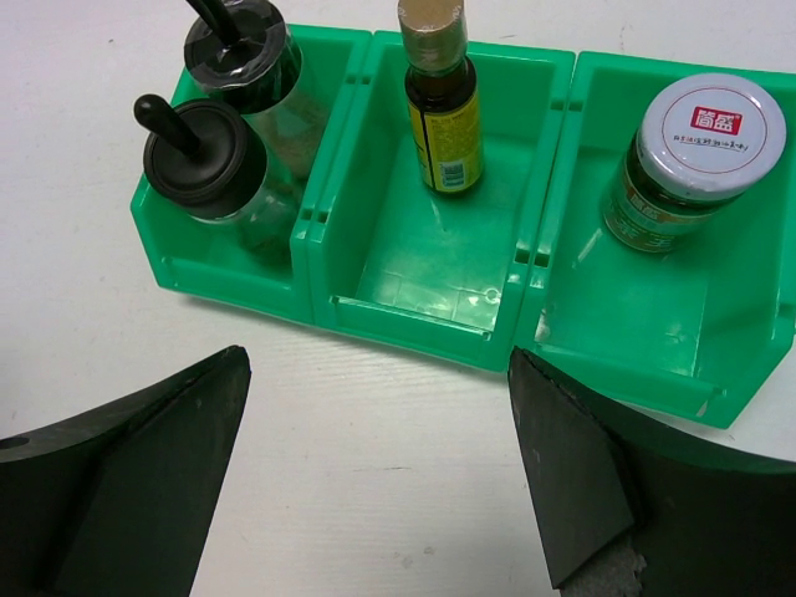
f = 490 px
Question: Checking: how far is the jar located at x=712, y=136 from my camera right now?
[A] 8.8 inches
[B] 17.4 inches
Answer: A

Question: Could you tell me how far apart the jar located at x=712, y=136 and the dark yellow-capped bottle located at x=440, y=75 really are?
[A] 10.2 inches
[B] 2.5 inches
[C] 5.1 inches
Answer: C

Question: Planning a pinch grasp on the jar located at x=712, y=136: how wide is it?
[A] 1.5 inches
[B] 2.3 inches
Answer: B

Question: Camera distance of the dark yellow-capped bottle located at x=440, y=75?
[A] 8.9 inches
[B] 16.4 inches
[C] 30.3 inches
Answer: A

